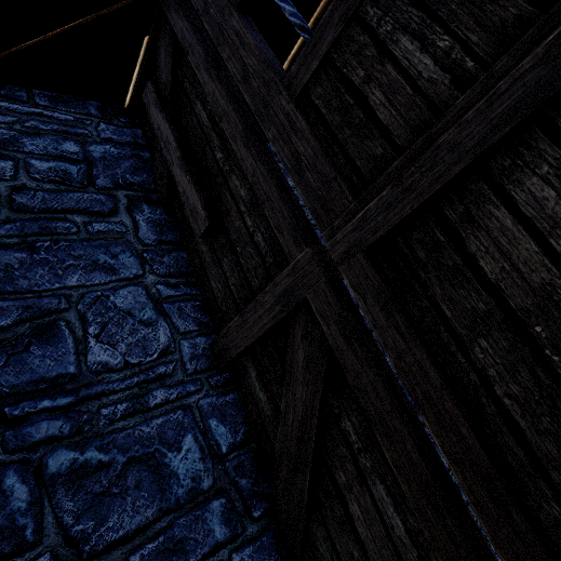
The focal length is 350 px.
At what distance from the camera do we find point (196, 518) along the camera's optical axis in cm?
215

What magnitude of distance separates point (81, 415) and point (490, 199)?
2.38 meters

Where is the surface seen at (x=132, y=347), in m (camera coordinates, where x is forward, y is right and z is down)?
(2.45, -1.02, 0.45)

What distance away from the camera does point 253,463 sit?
8.21ft

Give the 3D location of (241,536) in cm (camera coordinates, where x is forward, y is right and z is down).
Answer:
(224, -23, 156)

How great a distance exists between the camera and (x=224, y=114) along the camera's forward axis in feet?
7.63

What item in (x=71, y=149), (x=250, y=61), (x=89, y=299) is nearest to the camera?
(x=250, y=61)

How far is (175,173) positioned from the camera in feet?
9.18

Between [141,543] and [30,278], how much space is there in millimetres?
1718

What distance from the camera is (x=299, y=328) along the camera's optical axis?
79.3 inches

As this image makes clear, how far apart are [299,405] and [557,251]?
1486 millimetres

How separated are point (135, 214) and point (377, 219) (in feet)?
7.53

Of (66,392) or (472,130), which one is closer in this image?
(472,130)

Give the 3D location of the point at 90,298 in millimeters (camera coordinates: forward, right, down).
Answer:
(2454, -1329, 117)

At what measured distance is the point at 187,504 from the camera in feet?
7.11

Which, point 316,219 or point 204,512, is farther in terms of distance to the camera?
point 204,512

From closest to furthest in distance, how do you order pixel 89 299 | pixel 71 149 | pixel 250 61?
pixel 250 61 < pixel 89 299 < pixel 71 149

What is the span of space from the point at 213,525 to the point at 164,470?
436 mm

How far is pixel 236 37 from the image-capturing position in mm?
2171

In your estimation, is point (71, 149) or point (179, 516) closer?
point (179, 516)

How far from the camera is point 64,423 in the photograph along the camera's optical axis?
203cm

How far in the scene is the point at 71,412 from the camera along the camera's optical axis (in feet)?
6.81

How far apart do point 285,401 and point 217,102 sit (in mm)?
2066
